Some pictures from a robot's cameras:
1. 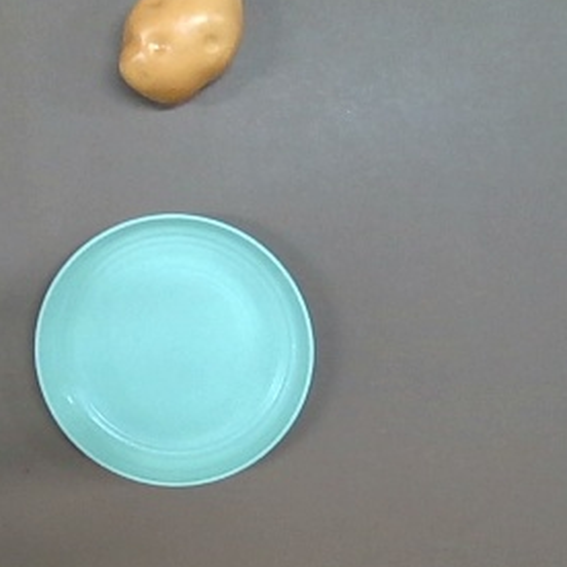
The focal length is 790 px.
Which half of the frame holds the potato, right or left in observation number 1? Left
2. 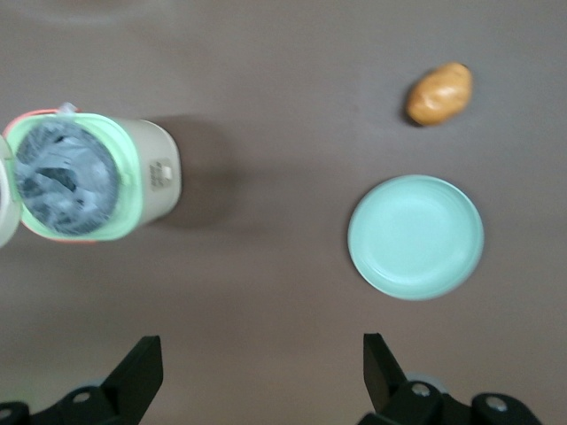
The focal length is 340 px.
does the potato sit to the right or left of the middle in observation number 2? Right
